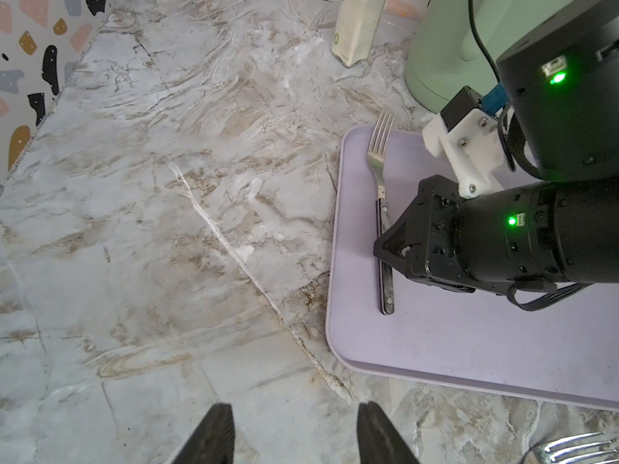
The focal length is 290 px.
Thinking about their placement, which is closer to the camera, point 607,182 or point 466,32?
point 607,182

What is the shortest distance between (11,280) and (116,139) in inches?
6.42

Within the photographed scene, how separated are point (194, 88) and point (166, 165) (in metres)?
0.111

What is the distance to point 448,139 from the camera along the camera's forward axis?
0.759 ft

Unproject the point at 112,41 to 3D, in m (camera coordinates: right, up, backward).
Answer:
(-0.255, 0.229, -0.382)

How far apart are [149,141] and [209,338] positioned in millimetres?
218

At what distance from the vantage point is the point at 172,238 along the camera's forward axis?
286mm

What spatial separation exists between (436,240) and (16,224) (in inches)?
14.71

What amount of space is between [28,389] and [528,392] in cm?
43.0

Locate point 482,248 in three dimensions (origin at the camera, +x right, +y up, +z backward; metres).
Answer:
(0.106, -0.010, -0.183)

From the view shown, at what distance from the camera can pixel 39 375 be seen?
0.740 feet

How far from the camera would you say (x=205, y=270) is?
277mm

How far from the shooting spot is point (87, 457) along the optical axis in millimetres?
209

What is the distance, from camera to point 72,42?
1.343ft

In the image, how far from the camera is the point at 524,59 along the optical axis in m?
0.119

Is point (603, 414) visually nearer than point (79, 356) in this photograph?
No

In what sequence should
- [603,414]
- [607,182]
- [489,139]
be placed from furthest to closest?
[603,414]
[489,139]
[607,182]

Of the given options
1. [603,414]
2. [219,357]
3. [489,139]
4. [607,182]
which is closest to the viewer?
[607,182]

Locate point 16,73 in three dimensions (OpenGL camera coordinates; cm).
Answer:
(-34.5, 17.4, -34.1)

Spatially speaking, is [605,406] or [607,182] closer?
[607,182]

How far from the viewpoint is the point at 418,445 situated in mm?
239

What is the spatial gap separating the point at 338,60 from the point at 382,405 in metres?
0.403

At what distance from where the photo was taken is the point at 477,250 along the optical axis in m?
0.186
